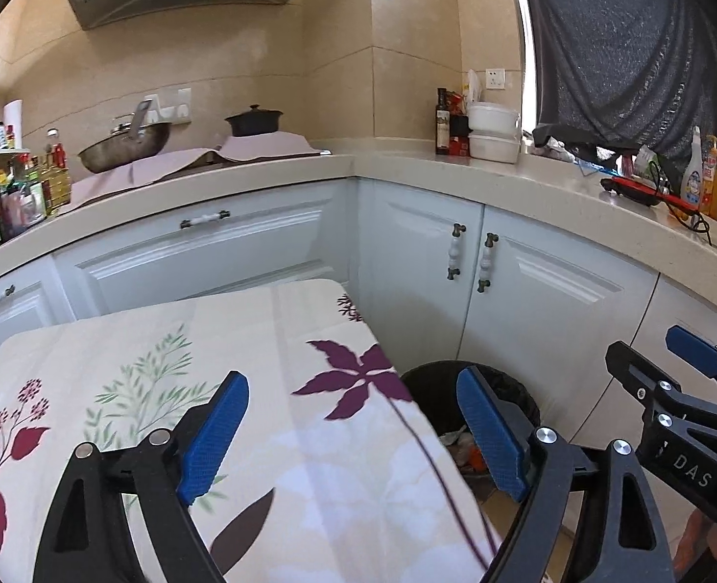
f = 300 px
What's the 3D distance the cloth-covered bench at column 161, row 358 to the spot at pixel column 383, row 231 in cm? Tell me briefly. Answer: Just about 61.3 centimeters.
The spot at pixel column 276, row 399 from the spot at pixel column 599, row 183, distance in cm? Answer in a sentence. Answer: The distance is about 99.3 centimeters.
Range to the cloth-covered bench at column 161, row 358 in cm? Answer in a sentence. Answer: Its depth is about 30.7 centimeters.
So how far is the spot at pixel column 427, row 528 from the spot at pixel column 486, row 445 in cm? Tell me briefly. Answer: Looks like 13.1 centimeters.
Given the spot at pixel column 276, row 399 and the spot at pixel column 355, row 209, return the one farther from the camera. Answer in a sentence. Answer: My answer is the spot at pixel column 355, row 209.
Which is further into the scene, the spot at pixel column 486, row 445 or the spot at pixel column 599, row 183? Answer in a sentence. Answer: The spot at pixel column 599, row 183, it's more distant.
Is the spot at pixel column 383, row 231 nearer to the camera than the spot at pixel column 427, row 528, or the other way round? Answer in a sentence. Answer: It looks like the spot at pixel column 427, row 528 is nearer.
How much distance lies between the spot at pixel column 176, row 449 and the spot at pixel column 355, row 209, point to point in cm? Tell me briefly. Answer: About 82.2 centimeters apart.
